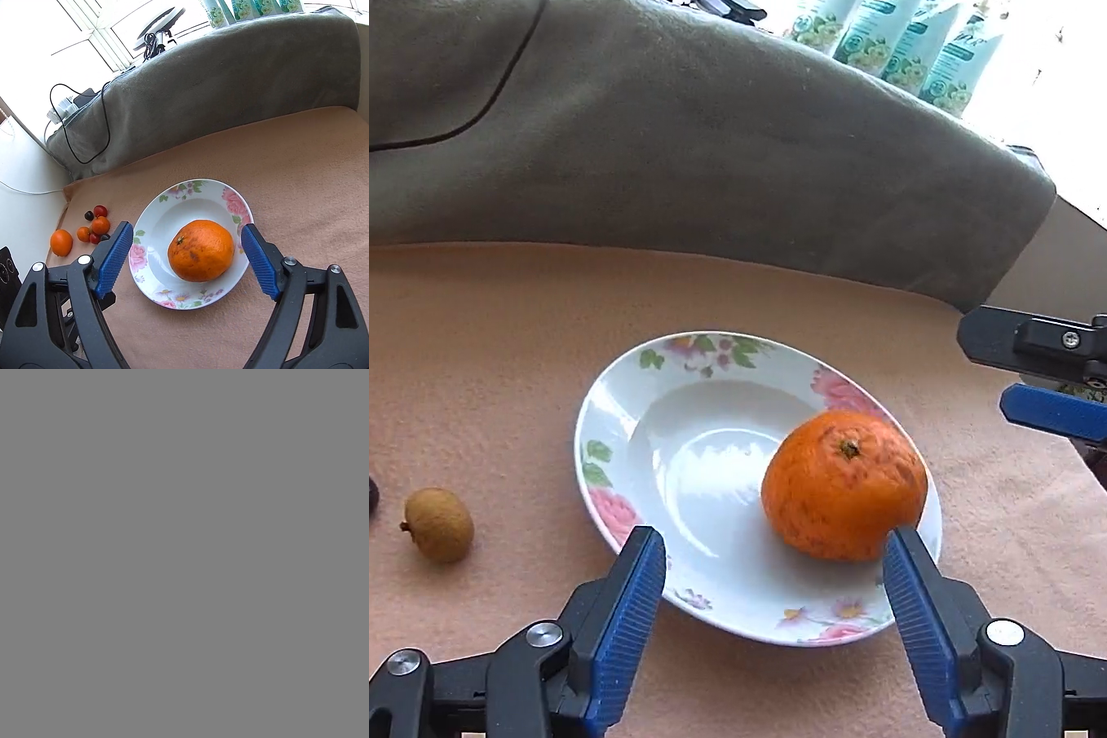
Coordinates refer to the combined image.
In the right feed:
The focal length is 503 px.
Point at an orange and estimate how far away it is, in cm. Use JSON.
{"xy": [844, 486], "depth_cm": 19.9}
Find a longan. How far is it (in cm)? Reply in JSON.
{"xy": [438, 524], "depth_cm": 15.3}
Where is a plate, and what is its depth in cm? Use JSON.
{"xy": [593, 437], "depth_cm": 20.5}
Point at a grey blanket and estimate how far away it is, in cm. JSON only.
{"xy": [622, 127], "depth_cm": 26.3}
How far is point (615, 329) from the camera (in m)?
0.299
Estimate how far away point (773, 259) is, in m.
0.404
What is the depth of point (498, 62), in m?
0.209
